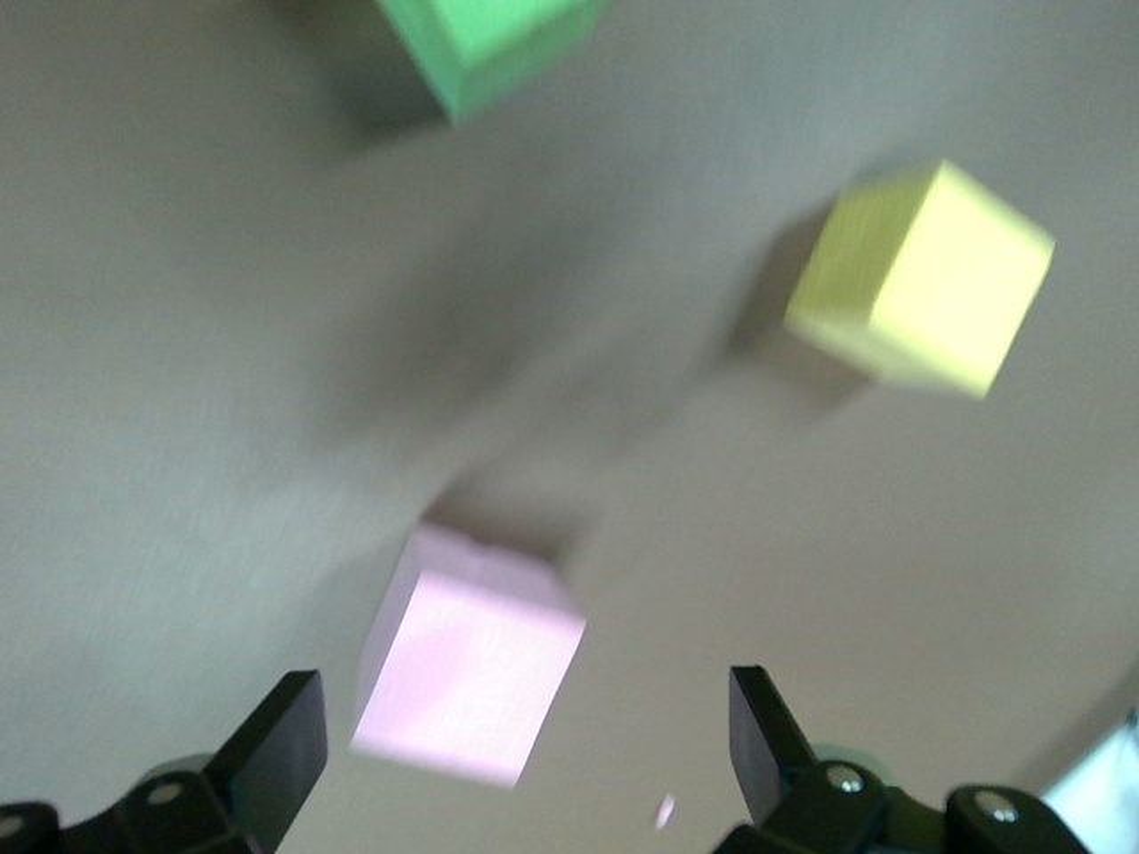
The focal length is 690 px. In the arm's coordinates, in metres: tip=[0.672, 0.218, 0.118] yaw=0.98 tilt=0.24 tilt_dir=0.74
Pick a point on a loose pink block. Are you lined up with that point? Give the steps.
Loose pink block: at (465, 655)
Spot straight below the gripper: (473, 526)
Offset right in the picture: about -0.010 m
Offset up in the picture: about -0.025 m
Picture right, in the arm's axes = (cos(yaw), sin(yaw)) = (cos(0.98), sin(0.98)) = (0.557, 0.830)
Picture up, in the arm's axes = (-sin(yaw), cos(yaw)) = (-0.830, 0.557)
Move = offset right * picture right + offset up * picture up = -0.010 * (0.557, 0.830) + (-0.025) * (-0.830, 0.557) = (0.015, -0.022) m
Target = tip + move = (0.672, 0.218) + (0.015, -0.022) = (0.687, 0.196) m
Distance to move = sqrt(0.015^2 + (-0.022)^2) = 0.027 m
Lined up (within 0.02 m)? 0.027 >= 0.02, so no
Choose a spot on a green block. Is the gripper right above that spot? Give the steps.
Green block: at (490, 41)
Spot straight below the gripper: (473, 526)
Offset right in the picture: about 0.004 m
Offset up in the picture: about 0.164 m
Picture right, in the arm's axes = (cos(yaw), sin(yaw)) = (cos(0.98), sin(0.98)) = (0.557, 0.830)
Picture up, in the arm's axes = (-sin(yaw), cos(yaw)) = (-0.830, 0.557)
Move = offset right * picture right + offset up * picture up = 0.004 * (0.557, 0.830) + 0.164 * (-0.830, 0.557) = (-0.134, 0.095) m
Target = tip + move = (0.672, 0.218) + (-0.134, 0.095) = (0.538, 0.313) m
Distance to move = sqrt((-0.134)^2 + 0.095^2) = 0.164 m
Lined up (within 0.02 m)? 0.164 >= 0.02, so no
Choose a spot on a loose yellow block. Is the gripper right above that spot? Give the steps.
Loose yellow block: at (922, 280)
Spot straight below the gripper: (473, 526)
Offset right in the picture: about 0.161 m
Offset up in the picture: about 0.097 m
Picture right, in the arm's axes = (cos(yaw), sin(yaw)) = (cos(0.98), sin(0.98)) = (0.557, 0.830)
Picture up, in the arm's axes = (-sin(yaw), cos(yaw)) = (-0.830, 0.557)
Move = offset right * picture right + offset up * picture up = 0.161 * (0.557, 0.830) + 0.097 * (-0.830, 0.557) = (0.009, 0.188) m
Target = tip + move = (0.672, 0.218) + (0.009, 0.188) = (0.681, 0.406) m
Distance to move = sqrt(0.009^2 + 0.188^2) = 0.188 m
Lined up (within 0.02 m)? 0.188 >= 0.02, so no
